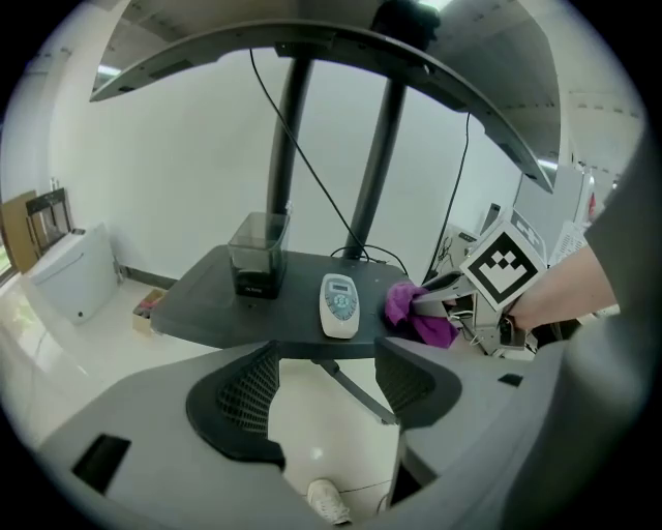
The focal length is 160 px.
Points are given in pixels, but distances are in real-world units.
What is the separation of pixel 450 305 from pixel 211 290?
313mm

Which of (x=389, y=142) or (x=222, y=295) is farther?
(x=389, y=142)

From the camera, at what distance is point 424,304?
0.654 feet

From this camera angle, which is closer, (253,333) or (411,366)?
(411,366)

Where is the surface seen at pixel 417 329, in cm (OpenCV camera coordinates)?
(13.2, 10.0, 21.0)

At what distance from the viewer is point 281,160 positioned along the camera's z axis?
281mm

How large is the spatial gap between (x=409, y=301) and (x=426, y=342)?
0.068 metres

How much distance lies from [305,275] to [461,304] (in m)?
0.255

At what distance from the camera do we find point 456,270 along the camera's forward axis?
0.707ft

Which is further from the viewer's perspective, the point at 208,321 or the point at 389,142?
the point at 389,142

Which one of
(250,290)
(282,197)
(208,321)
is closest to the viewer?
(208,321)

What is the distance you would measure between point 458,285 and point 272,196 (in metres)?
0.374

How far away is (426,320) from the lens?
0.673 ft

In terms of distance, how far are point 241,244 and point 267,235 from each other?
0.144ft

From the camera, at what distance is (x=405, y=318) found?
21.4 centimetres

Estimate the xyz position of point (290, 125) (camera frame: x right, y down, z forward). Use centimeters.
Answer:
(-8.2, -28.0, 24.9)

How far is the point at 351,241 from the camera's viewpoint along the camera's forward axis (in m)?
0.383

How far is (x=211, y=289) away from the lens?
16.4 cm

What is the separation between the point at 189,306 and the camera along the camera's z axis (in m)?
0.141

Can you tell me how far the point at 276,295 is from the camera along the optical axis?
0.753 feet

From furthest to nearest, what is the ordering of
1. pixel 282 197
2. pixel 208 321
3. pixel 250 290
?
pixel 282 197 > pixel 250 290 > pixel 208 321

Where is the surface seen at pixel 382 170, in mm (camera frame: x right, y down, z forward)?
(113, -207, 305)

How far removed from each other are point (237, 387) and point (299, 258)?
0.297 meters
